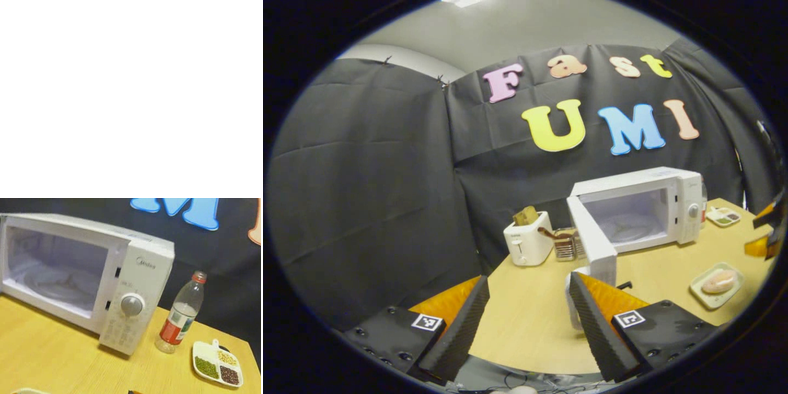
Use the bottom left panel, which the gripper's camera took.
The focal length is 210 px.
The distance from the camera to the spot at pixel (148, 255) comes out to 33.4cm.
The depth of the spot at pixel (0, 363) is 28.3cm.
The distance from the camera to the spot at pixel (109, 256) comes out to 38.0cm.
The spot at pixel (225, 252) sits 74.1cm from the camera.
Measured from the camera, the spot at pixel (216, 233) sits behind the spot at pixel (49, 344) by 34.7cm.
